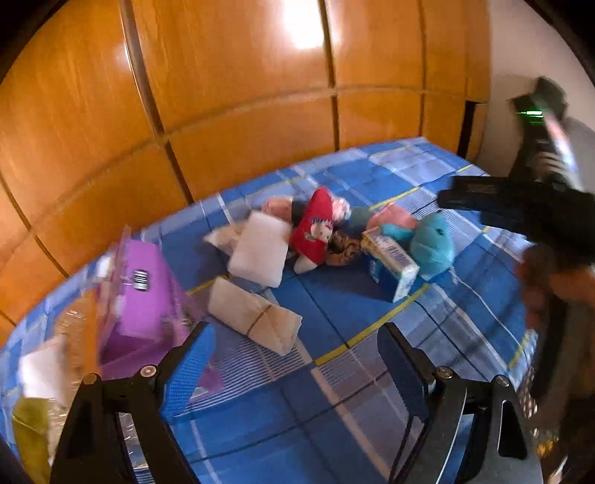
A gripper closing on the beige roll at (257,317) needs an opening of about 4.5 cm.
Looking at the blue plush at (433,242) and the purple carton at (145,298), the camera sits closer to the purple carton.
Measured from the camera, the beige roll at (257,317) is 22.8 cm away.
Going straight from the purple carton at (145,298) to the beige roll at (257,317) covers 12.1 cm.
